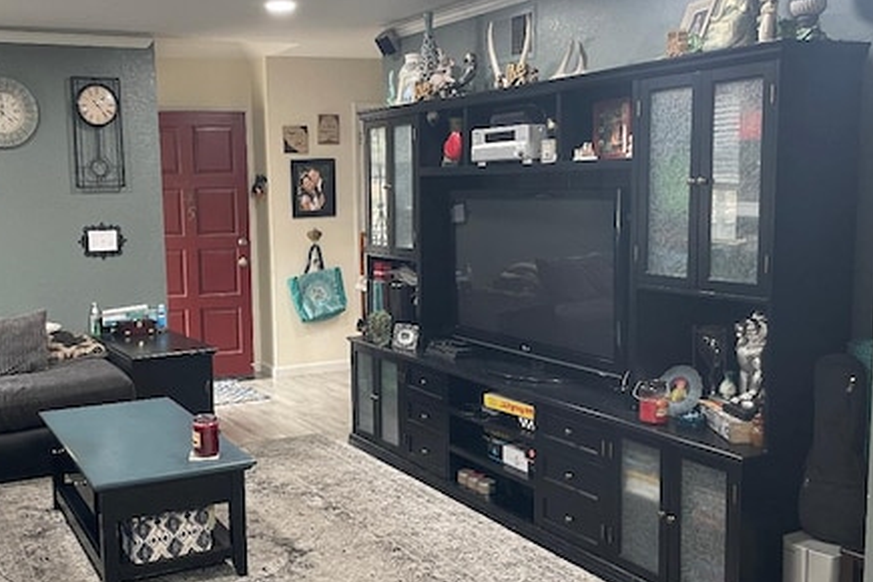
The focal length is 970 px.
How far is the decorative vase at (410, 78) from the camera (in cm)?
517.2
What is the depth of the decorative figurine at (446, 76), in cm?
495.7
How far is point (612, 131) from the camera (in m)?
3.86
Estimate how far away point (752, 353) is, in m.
3.25
